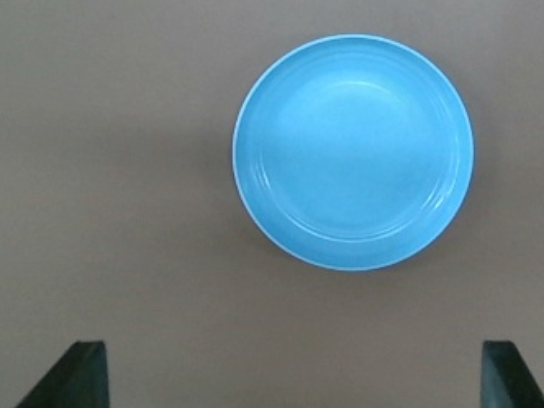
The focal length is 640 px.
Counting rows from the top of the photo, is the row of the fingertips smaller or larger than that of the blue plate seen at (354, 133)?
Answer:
larger
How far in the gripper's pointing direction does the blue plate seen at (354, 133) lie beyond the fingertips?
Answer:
roughly 14.8 inches
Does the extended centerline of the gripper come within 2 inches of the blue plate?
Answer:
yep
